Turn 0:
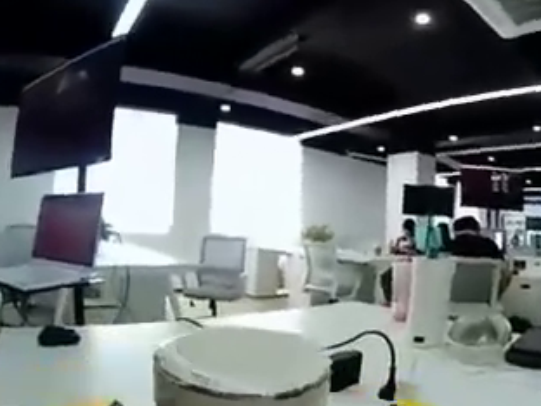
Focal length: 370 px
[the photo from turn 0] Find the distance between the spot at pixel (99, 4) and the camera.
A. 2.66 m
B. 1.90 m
A

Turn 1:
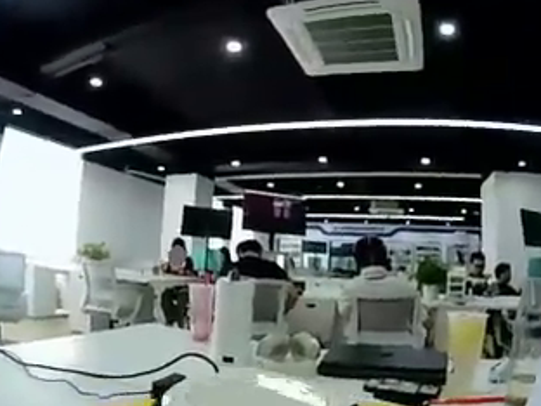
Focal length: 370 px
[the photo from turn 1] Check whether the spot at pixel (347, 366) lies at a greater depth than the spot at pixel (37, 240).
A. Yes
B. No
B

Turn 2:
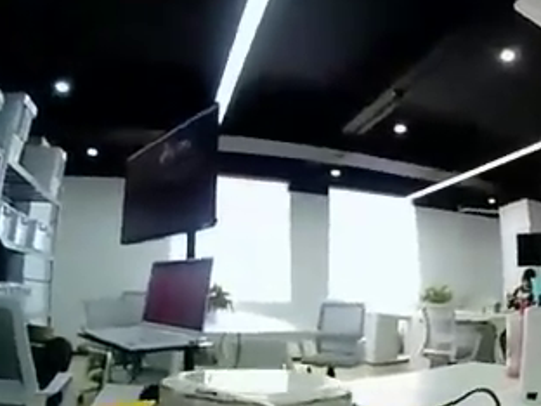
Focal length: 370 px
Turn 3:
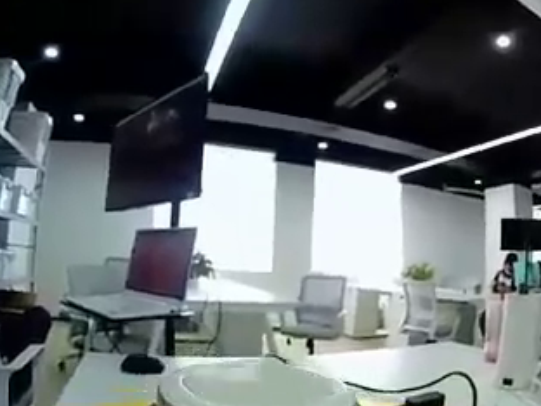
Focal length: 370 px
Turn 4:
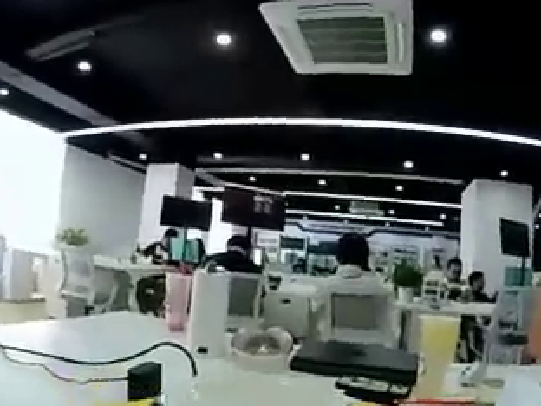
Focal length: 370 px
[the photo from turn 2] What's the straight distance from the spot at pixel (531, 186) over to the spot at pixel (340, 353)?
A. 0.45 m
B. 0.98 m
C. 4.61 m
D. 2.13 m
C

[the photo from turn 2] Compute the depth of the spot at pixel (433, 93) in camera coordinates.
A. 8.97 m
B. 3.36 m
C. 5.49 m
B

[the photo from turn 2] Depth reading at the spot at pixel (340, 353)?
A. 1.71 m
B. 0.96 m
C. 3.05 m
C

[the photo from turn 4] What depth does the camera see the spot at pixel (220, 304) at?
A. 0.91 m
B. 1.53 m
A

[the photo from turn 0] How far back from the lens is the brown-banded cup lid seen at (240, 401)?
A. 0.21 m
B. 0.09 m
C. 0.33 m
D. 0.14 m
B

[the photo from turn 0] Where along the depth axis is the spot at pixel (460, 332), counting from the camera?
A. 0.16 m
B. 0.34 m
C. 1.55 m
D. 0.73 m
D

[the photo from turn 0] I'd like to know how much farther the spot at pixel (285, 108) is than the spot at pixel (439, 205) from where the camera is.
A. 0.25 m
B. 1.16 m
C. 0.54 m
B

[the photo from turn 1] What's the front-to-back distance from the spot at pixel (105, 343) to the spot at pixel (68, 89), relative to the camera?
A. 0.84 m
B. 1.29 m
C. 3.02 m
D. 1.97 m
C

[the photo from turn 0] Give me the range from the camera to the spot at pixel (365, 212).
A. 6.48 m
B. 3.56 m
A

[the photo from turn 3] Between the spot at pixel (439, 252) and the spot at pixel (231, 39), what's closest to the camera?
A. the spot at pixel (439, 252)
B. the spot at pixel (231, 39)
B

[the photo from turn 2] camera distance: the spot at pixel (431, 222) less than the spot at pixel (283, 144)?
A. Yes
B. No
B

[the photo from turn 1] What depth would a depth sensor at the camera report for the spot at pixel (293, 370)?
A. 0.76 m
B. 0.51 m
A

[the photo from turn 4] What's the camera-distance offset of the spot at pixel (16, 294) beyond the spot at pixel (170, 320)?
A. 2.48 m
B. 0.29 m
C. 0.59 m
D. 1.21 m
A

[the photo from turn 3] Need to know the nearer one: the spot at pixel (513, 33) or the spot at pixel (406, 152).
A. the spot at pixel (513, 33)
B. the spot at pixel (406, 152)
A

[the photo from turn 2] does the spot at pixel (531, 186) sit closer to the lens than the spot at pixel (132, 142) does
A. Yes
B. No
B

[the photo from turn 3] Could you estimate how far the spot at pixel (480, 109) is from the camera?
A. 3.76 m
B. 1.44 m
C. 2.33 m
A

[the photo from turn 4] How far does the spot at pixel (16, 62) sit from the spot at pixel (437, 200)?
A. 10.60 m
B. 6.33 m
B

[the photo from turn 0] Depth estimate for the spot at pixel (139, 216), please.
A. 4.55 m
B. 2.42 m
A

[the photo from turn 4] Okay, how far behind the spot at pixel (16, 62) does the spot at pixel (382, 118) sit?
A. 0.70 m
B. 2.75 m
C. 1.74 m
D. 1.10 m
D

